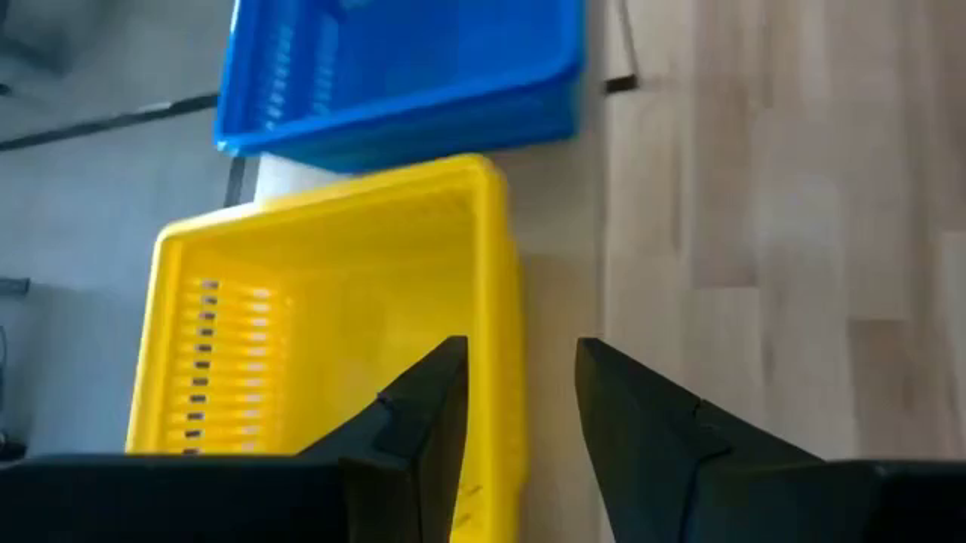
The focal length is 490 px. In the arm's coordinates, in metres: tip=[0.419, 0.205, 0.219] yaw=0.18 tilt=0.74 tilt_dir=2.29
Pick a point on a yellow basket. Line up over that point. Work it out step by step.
Yellow basket: pixel (334, 347)
Where the gripper would land: (658, 392)
Error right in the image ≈ -0.139 m
Error up in the image ≈ 0.020 m
Image right, in the arm's axes = (cos(yaw), sin(yaw)) = (cos(0.18), sin(0.18)) = (0.984, 0.179)
Image up, in the arm's axes = (-sin(yaw), cos(yaw)) = (-0.179, 0.984)
Move = error right * image right + error up * image up = -0.139 * (0.984, 0.179) + 0.020 * (-0.179, 0.984) = (-0.140, -0.005) m
Goal = tip + move = (0.419, 0.205) + (-0.140, -0.005) = (0.279, 0.200) m
Distance to move = sqrt((-0.140)^2 + (-0.005)^2) = 0.140 m
Already lined up (within 0.02 m)? 0.140 >= 0.02, so no
